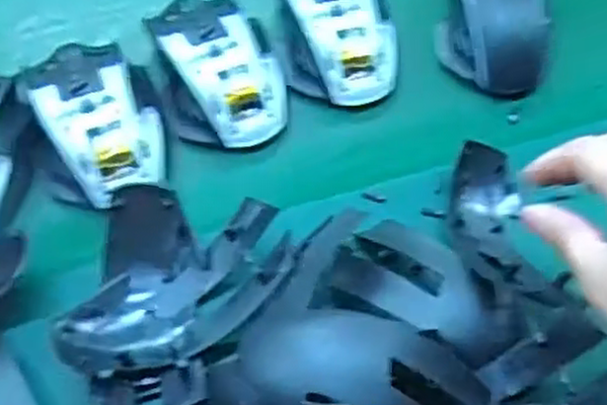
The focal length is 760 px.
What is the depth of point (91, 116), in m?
0.419
